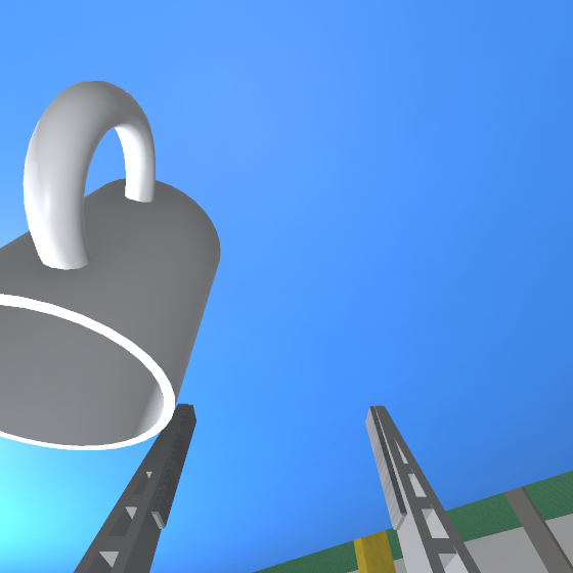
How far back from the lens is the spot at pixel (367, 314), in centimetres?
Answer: 17.4 cm
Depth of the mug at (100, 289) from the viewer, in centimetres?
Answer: 6.7 cm
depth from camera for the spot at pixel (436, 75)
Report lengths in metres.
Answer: 0.106 m
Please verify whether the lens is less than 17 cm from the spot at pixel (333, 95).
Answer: yes
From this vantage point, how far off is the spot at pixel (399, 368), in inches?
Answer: 8.1 in
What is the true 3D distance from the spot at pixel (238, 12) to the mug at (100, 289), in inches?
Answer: 3.9 in
